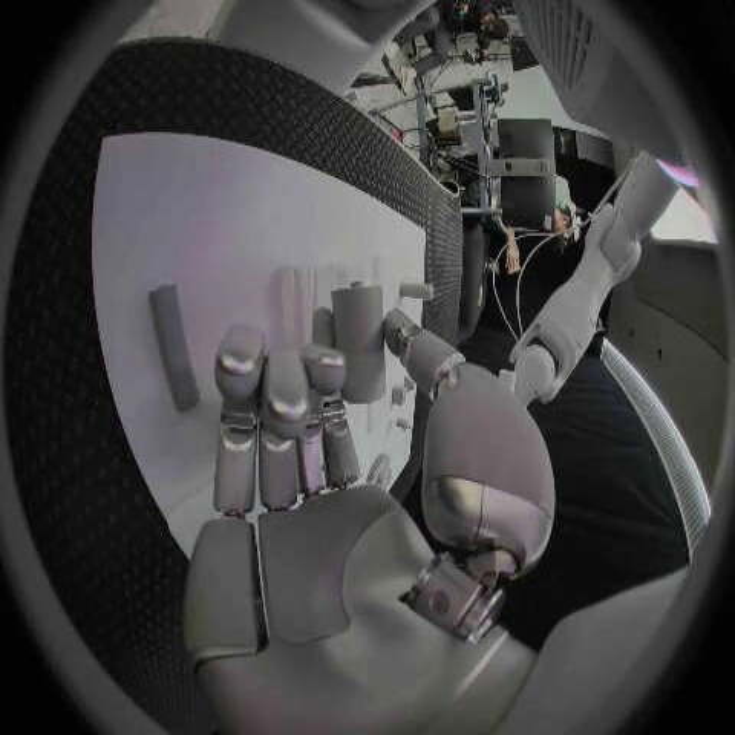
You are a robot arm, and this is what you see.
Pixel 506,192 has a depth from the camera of 30.8 inches.
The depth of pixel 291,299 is 5.6 inches.
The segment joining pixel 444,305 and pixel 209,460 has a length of 19.5 inches.
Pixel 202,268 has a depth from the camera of 3.5 inches.
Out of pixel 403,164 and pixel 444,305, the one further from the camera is pixel 444,305.
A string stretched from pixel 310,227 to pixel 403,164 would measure 7.8 inches.
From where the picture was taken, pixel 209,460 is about 4.2 inches away.
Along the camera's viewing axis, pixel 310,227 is 5.7 inches out.
